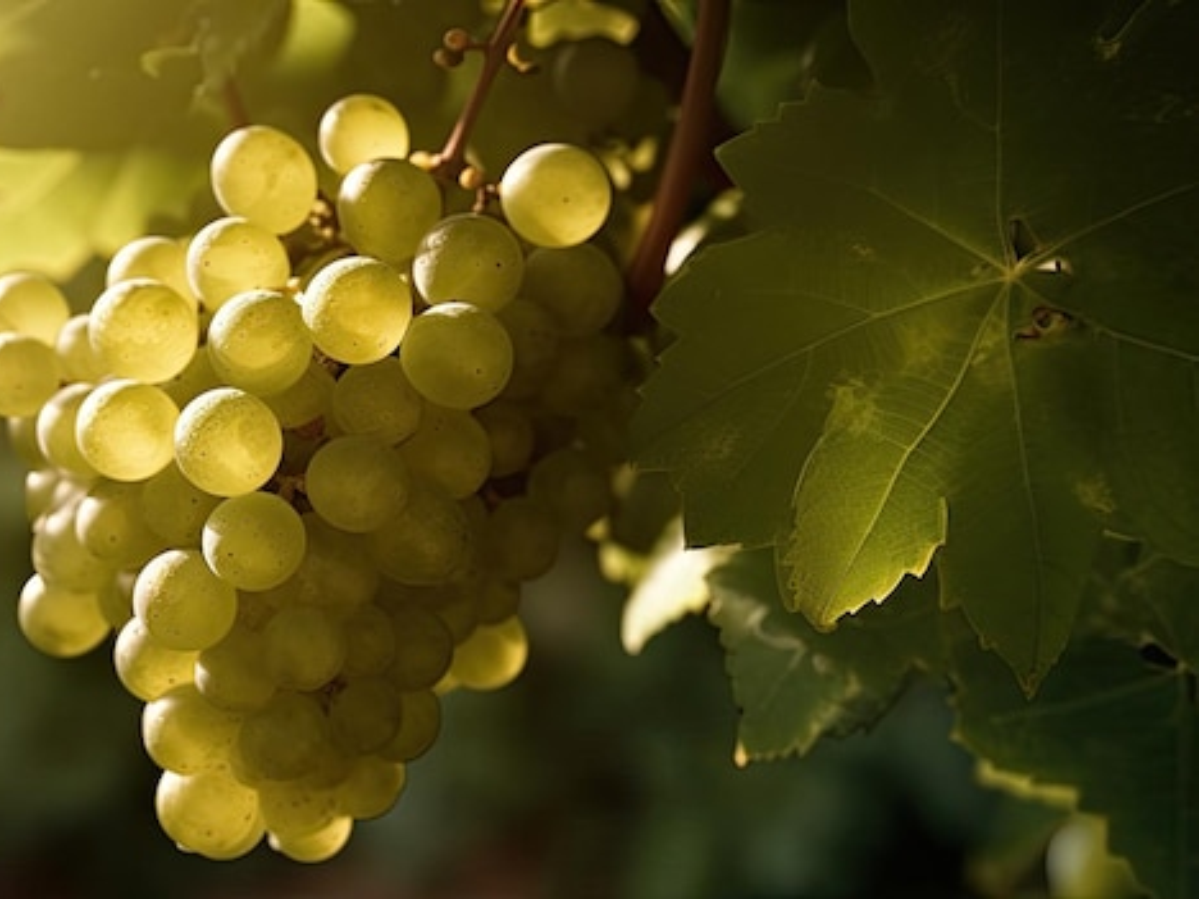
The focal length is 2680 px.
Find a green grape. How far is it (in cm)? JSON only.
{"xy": [265, 178], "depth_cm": 45.0}
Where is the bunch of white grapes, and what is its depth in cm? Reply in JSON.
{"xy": [313, 464], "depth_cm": 42.7}
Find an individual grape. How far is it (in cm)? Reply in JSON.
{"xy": [226, 441], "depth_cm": 42.0}
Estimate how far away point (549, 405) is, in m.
0.461
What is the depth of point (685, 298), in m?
0.421
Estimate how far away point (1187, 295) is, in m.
0.405
